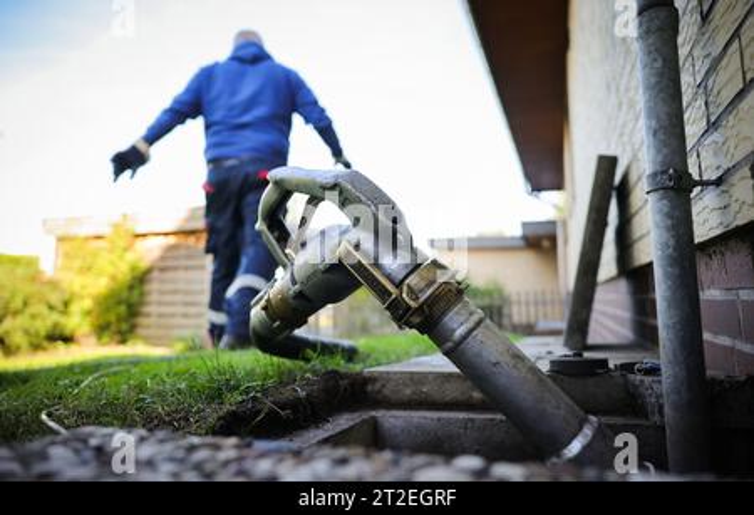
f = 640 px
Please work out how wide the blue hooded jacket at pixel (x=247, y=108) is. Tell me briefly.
Probably around 60 centimetres.
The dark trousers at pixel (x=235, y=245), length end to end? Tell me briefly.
87 centimetres.
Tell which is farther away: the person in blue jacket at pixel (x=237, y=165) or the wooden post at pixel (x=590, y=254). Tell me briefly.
The person in blue jacket sits farther back.
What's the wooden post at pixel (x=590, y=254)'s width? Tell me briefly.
Something like 9 centimetres.
